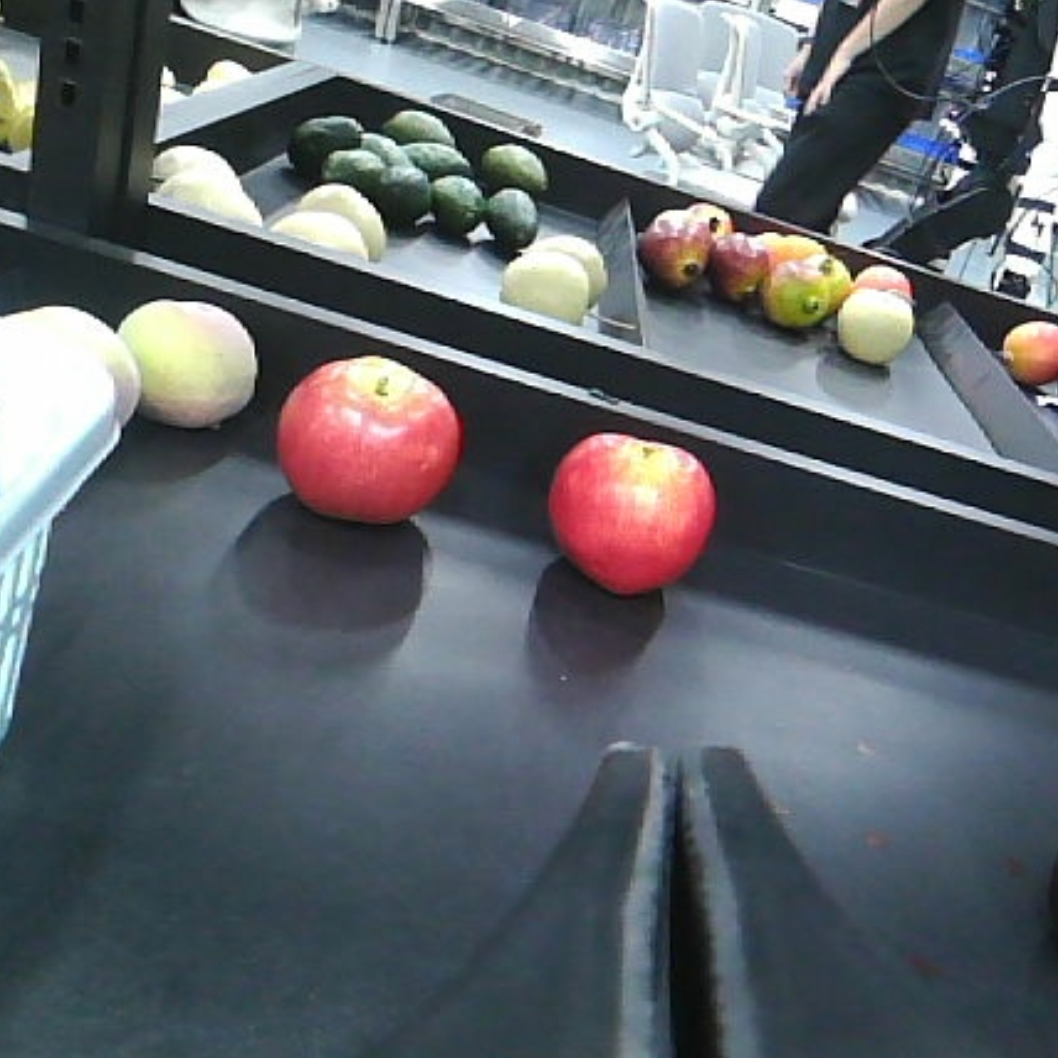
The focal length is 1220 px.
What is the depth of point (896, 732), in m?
0.693
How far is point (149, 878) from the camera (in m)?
0.437
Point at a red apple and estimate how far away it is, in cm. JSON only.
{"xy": [367, 433], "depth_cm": 66.0}
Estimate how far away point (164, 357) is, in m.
0.702
